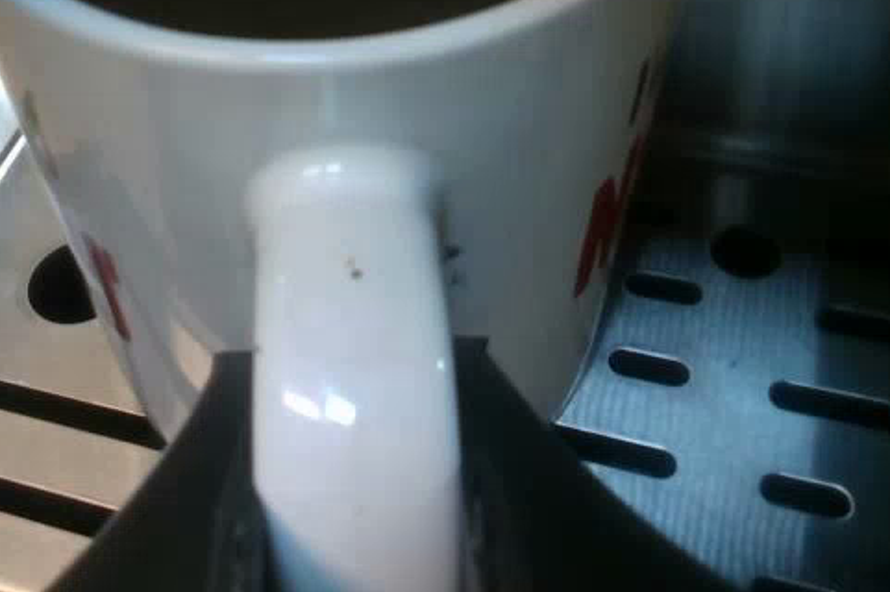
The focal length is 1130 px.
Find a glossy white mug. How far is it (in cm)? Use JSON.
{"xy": [328, 206], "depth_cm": 10.0}
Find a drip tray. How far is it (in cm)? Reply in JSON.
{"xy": [742, 407], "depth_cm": 17.4}
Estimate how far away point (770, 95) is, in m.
0.193
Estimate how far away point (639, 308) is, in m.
0.188
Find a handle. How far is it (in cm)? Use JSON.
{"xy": [356, 454], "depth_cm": 8.5}
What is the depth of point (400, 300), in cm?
9.2
